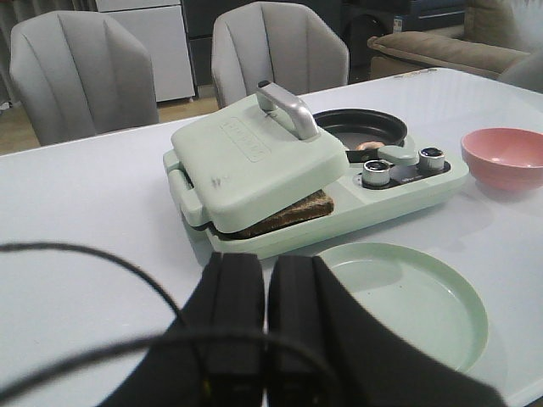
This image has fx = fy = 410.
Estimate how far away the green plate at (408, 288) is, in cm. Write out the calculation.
Physical size ≈ 16.6 cm
Opposite edges: (348, 244), (485, 346)
Size in the image = √((485 - 348)² + (346 - 244)²) = 171 px
Distance from the camera = focal length × physical size / size in the image = 410 × 16.6 / 171 = 39.8 cm
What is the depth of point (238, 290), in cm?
9.4
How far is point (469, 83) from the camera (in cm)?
102.3
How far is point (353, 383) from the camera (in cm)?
6.6
